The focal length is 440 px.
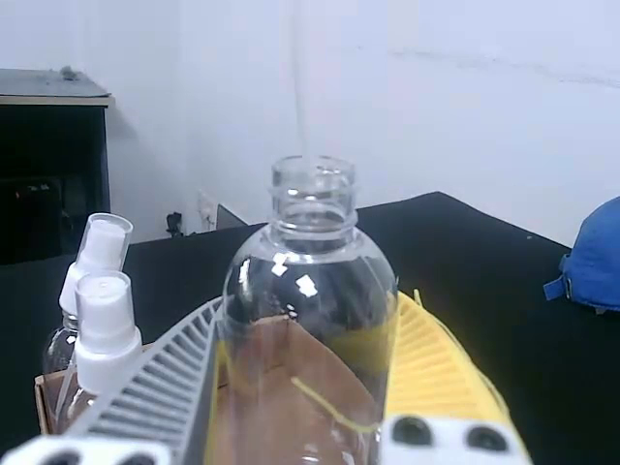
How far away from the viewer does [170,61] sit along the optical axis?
154.8cm

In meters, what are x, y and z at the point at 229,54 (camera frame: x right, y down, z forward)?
(-0.208, -0.518, 1.328)

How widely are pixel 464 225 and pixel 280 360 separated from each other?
0.64 meters

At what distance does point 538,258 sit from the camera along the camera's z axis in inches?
23.65

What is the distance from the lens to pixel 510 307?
473 mm

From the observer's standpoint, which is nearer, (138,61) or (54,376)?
(54,376)

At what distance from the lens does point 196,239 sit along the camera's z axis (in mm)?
532

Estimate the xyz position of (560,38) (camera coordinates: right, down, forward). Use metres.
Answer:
(0.382, -0.276, 0.645)

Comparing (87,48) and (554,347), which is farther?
(87,48)

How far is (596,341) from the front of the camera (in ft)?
1.42

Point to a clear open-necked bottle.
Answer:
(307, 320)

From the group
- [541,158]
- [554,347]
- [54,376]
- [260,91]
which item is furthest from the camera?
[260,91]

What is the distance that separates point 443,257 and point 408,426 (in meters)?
0.52

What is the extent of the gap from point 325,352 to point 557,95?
0.71 m

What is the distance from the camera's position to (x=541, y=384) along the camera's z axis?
0.36 metres

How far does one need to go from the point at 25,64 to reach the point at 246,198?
97.5cm

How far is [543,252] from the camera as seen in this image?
621 millimetres

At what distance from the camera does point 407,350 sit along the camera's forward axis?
10.1cm
